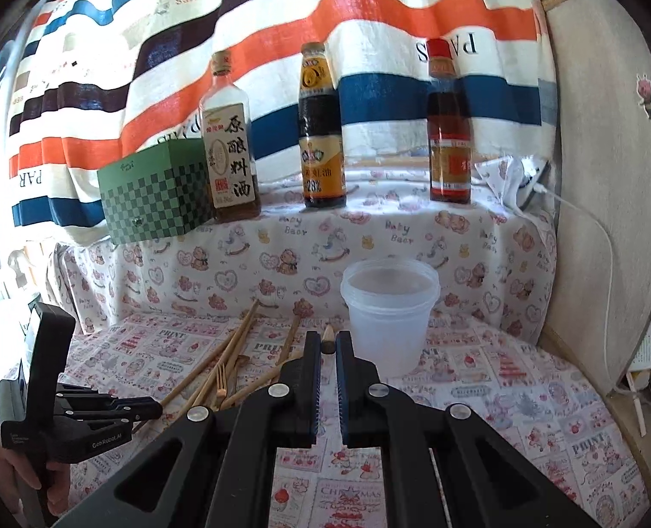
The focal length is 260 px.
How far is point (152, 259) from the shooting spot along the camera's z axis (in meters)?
0.358

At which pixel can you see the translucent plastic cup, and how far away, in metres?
[389, 311], 0.213 metres

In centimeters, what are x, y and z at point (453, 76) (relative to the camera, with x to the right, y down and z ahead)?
(17.8, -26.5, 26.6)

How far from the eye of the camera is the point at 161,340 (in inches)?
13.06

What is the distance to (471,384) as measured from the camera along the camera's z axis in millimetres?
222

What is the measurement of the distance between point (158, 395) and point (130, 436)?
98mm

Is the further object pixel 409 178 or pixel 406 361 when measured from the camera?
pixel 409 178

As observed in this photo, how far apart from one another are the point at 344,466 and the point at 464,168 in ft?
1.215

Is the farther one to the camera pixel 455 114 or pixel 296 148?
pixel 296 148

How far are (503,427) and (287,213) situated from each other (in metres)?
0.352

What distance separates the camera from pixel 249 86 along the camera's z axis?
1.029ft

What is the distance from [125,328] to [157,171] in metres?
0.280

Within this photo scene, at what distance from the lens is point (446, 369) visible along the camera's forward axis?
25.1 centimetres

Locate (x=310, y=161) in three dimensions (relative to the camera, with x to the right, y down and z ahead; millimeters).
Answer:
(-20, -134, 327)

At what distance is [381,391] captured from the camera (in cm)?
7.6

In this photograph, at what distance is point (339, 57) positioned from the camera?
0.252 meters

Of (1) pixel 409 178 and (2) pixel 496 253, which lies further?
(1) pixel 409 178

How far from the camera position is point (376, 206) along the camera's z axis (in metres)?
0.344
